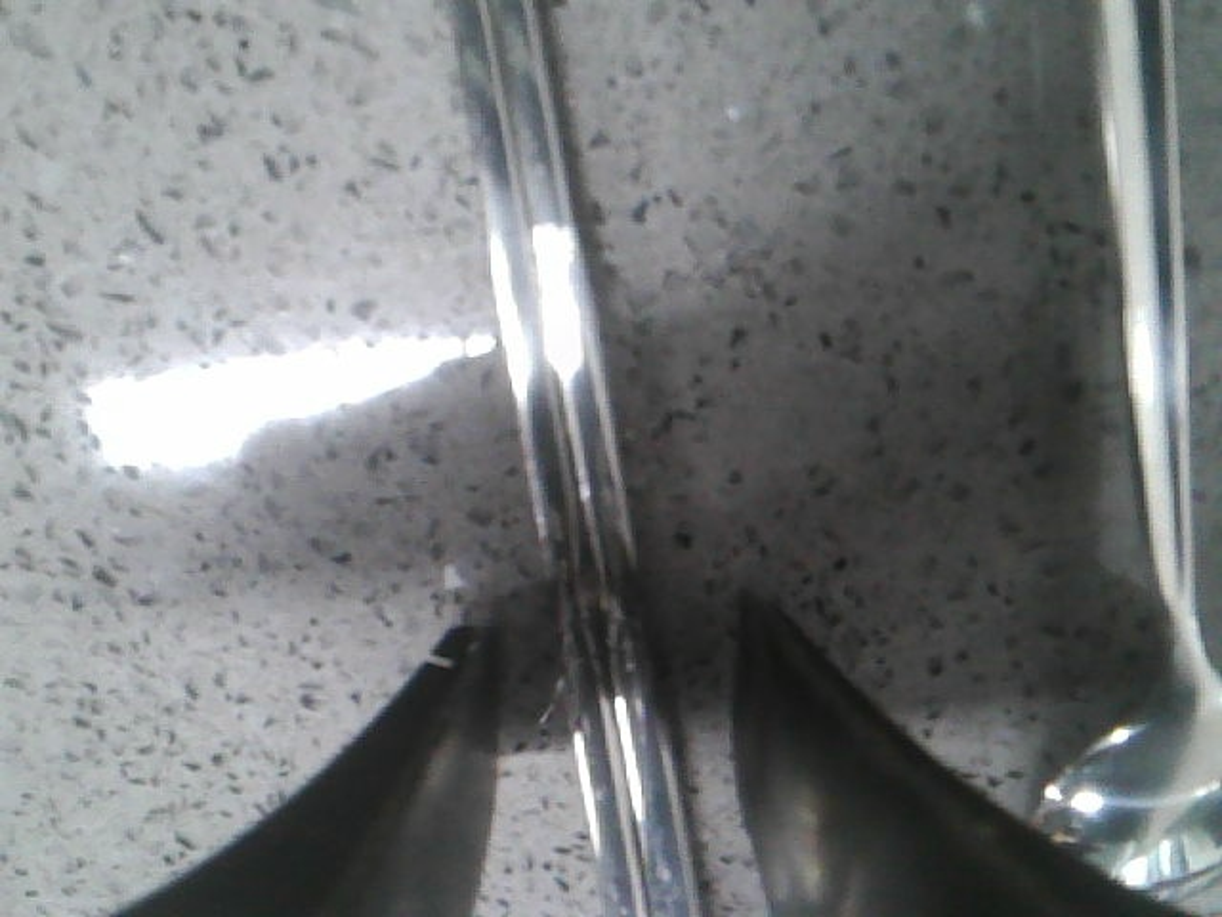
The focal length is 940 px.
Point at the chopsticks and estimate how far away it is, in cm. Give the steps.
Location: (575, 480)
Endpoints: (526, 467), (618, 451)
Apparent size = √((618 - 526)² + (467 - 451)²) = 93 px
Actual size ≈ 1.2 cm
Distance from the camera = focal length × actual size / apparent size = 940 × 1.2 / 93 = 12.1 cm
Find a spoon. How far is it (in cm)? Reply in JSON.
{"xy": [1156, 480], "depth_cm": 11.7}
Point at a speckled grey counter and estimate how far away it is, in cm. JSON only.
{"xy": [251, 213], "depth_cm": 10.7}
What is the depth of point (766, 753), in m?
0.103
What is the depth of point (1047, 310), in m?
0.110
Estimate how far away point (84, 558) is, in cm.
12.1
